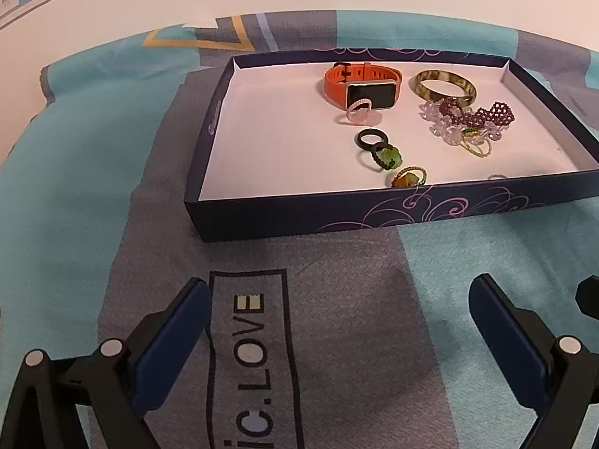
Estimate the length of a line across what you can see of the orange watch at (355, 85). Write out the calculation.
Real size ~ 6.1 cm
Edges: (324, 85), (399, 87)
Size in the image = sqrt((399 - 324)**2 + (87 - 85)**2) = 75 px
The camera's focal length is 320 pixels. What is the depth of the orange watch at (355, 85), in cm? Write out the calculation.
Depth = focal length * real size / size in the image = 320 * 6.1 / 75 = 26.0 cm
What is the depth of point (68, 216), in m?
0.17
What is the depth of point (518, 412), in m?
0.10
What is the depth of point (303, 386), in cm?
11.6
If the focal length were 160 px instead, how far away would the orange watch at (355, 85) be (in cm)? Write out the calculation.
Depth = focal length * real size / size in the image = 160 * 6.1 / 75 = 13.0 cm
